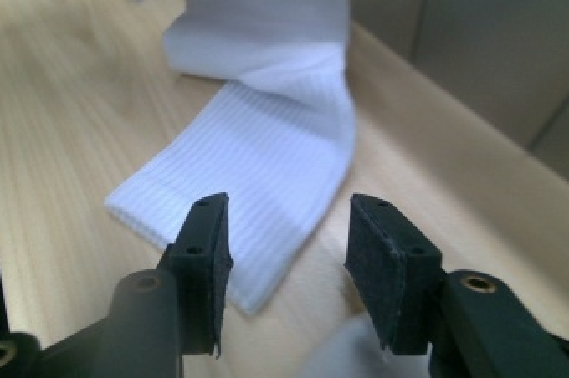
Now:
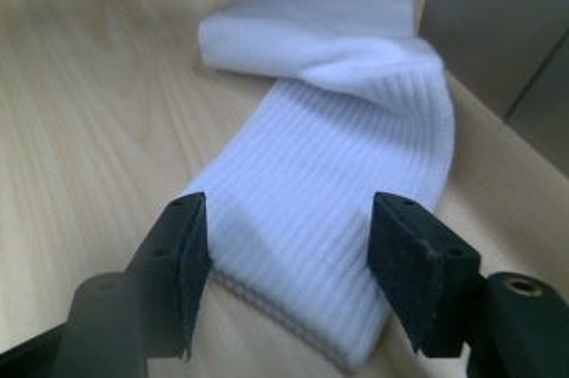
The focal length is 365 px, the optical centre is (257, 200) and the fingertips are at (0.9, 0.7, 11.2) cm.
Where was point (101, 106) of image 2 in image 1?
[92, 93]
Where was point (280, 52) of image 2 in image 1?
[225, 59]
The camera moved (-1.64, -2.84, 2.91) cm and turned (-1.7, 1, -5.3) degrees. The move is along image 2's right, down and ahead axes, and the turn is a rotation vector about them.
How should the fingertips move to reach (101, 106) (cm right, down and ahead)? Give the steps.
Same point in image 1: (92, 93)
Lens distortion: small
Without the rotation = (92, 93) rotated by (1.7, -1, 5.3) degrees = (94, 65)
Shift in y = 65 − 106 = -41 px
Pixels from centre = 65 − 200 = -135 px
Depth = (focal length × move down − pixels from centre × move ahead) / shift = (365 × (-2.84) − (-135) × 2.91) / (-41) = (-1036.6 − (-392.85)) / (-41) = -643.75 / (-41) = 15.7 cm
Right of the camera = (x − centre x) × depth / focal length = (101 − 257) × 15.7 / 365 = -6.7 cm
Down from the camera = (y − centre y) × depth / focal length = (106 − 200) × 15.7 / 365 = -4.0 cm
From the fingertips = (right, down, depth) − fingertips = (-6.7, -4.0, 15.7) − (0.9, 0.7, 11.2) = (-7.6, -4.7, 4.5) cm
Between the fingers? no
